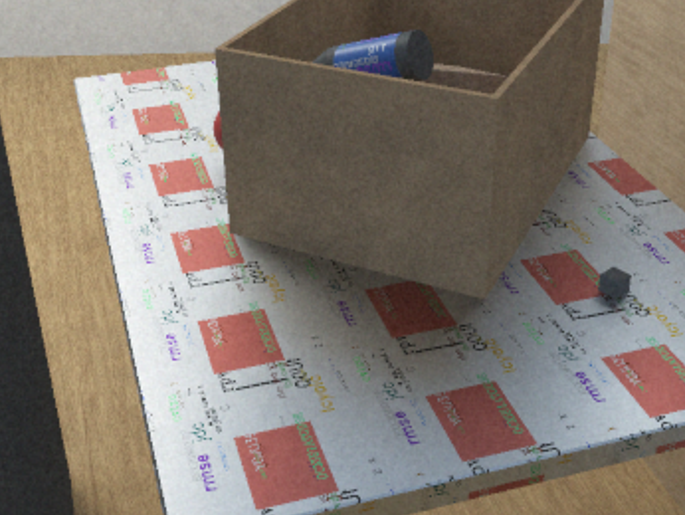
Query: Which is nearest the camera out of the spot at x=202, y=308 and the spot at x=305, y=40?
(A) the spot at x=305, y=40 (B) the spot at x=202, y=308
Result: B
Query: Depth check: which is nearer the camera, the spot at x=74, y=337 or the spot at x=543, y=165?
(A) the spot at x=74, y=337 (B) the spot at x=543, y=165
Result: B
Query: Along the viewing direction, how far away is the spot at x=598, y=16?
(A) 104.4 inches (B) 221.5 inches (C) 49.2 inches
Result: C
Query: How far is the spot at x=563, y=369 from me, looking through this camera?
(A) 38.0 inches (B) 56.6 inches
Result: A
Query: Quick one: depth of the spot at x=272, y=125?
(A) 9.6 inches (B) 42.0 inches (C) 20.1 inches (D) 4.6 inches
Result: B
Query: What is the distance between the spot at x=598, y=16 and the spot at x=543, y=165, measured point to point?
(A) 31.6 inches (B) 16.7 inches (C) 8.9 inches
Result: C
